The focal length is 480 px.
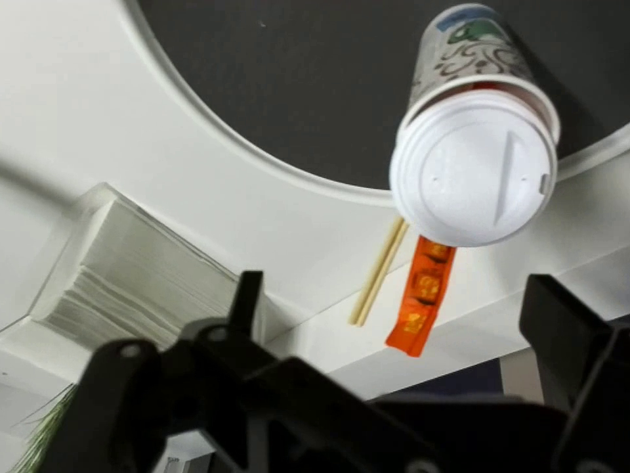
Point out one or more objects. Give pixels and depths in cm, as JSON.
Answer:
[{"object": "lid", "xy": [472, 172], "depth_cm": 26.5}, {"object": "cup", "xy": [472, 55], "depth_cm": 26.9}]

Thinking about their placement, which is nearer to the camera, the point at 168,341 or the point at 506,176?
the point at 506,176

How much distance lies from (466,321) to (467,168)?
264 mm

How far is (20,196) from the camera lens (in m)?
0.57

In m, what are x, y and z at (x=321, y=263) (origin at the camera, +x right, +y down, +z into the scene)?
(0.008, 0.033, 0.602)

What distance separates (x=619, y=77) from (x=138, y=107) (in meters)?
0.39

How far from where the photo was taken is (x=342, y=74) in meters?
0.38

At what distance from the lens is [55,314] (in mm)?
467

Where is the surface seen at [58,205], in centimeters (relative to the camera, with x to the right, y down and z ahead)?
(-31.0, -3.8, 57.3)

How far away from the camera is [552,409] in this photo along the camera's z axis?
95 millimetres

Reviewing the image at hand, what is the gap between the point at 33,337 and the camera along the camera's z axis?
48.7 centimetres

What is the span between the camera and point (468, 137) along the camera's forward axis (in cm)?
25.8

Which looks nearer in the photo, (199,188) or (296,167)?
(296,167)

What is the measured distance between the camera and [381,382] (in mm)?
635

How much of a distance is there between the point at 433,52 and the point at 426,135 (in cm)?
7.1

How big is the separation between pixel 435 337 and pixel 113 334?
13.45 inches

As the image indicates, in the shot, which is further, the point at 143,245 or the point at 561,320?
the point at 143,245

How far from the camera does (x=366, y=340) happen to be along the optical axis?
593 mm
